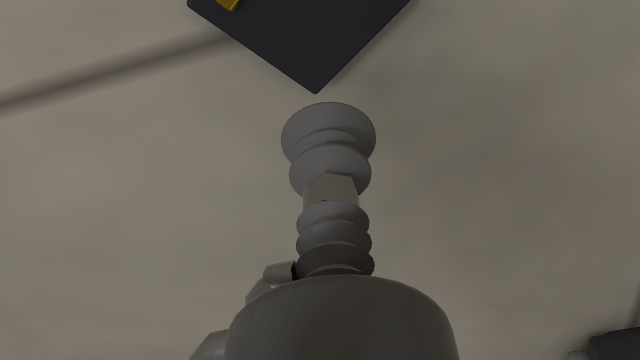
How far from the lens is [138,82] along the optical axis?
225 mm

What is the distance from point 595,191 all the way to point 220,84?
22.8 cm

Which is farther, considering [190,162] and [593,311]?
[593,311]

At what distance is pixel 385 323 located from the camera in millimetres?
67

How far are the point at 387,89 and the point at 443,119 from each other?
3.6 centimetres

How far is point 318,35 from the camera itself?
19.1 cm

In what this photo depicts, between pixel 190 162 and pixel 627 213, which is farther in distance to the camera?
pixel 627 213

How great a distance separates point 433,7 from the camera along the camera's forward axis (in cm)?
20.2

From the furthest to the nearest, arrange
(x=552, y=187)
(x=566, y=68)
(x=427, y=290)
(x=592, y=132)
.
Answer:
(x=427, y=290) > (x=552, y=187) > (x=592, y=132) > (x=566, y=68)

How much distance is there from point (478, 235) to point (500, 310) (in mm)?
106

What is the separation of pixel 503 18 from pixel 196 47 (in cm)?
13.6

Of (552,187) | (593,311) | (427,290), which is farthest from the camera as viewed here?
(593,311)

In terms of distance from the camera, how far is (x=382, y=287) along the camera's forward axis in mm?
71

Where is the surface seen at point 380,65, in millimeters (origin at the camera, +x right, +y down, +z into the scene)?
(28, -54, 222)

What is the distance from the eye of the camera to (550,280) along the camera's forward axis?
353mm

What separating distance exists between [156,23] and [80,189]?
0.402 ft

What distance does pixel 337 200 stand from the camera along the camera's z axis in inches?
3.92

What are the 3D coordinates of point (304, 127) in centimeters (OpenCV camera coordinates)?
(-0.4, -1.3, 11.7)

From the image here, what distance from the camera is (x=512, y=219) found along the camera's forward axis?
0.992 ft

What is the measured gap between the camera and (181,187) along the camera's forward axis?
0.276 meters

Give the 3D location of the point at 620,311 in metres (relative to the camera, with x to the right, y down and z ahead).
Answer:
(0.246, 0.108, 0.388)

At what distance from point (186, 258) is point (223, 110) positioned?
5.16 inches

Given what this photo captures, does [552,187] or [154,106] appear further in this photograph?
[552,187]
